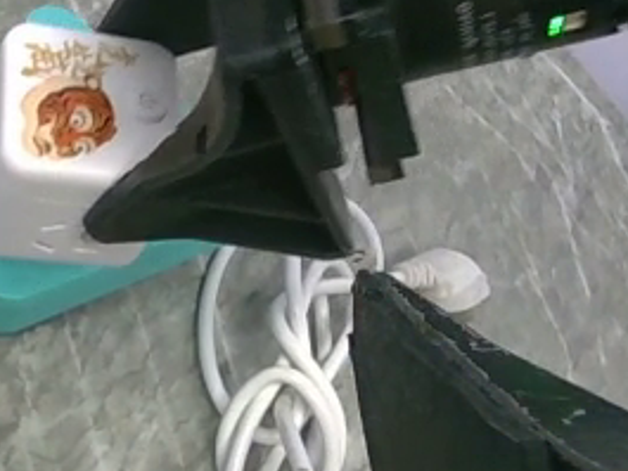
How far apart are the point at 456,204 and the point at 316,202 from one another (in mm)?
336

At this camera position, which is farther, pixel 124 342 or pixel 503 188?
pixel 503 188

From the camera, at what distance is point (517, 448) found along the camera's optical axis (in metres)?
0.086

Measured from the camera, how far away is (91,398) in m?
0.364

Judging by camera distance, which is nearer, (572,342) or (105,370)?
(105,370)

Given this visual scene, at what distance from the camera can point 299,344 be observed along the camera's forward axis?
1.263ft

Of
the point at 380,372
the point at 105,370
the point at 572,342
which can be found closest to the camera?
the point at 380,372

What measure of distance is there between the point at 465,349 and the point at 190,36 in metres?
0.210

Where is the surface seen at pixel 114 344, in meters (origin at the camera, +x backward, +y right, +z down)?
(-0.381, -0.083, 0.045)

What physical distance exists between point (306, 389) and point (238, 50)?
21.6 cm

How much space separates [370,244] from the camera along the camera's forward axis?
1.504 ft

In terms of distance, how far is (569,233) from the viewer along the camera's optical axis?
2.032 feet

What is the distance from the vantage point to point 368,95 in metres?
0.221

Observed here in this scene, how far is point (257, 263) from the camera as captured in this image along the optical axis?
0.449 m

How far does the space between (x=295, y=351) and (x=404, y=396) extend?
26.3 centimetres

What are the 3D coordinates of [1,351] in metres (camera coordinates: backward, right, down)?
(-0.349, -0.121, 0.045)

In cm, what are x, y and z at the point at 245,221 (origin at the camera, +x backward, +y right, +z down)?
(-26.5, -2.0, -0.4)

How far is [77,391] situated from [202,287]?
81 millimetres

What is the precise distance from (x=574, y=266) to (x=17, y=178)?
429 millimetres

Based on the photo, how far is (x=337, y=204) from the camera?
243mm

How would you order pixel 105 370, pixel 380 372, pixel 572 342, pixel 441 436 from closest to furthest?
1. pixel 441 436
2. pixel 380 372
3. pixel 105 370
4. pixel 572 342

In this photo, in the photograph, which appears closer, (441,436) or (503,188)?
(441,436)

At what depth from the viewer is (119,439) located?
36.4 centimetres
